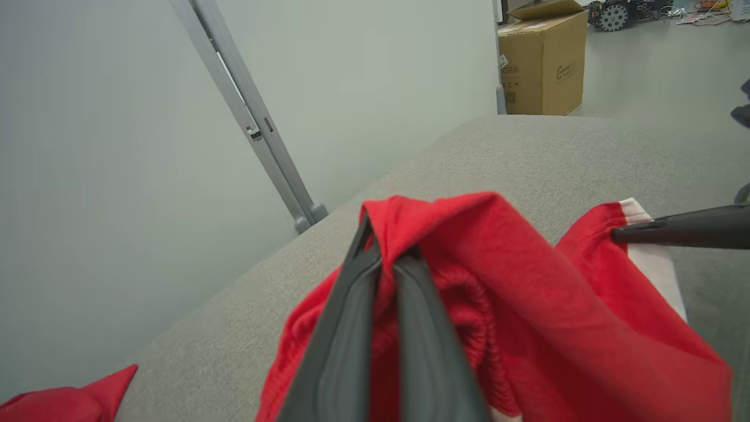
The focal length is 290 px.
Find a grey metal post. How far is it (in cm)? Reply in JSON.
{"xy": [293, 189], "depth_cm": 71.2}
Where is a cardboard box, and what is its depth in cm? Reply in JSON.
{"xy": [542, 41], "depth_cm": 97.4}
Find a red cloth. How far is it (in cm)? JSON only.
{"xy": [89, 403], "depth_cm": 25.5}
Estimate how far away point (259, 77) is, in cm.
60.5
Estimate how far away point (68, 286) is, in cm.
42.2
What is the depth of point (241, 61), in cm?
56.7
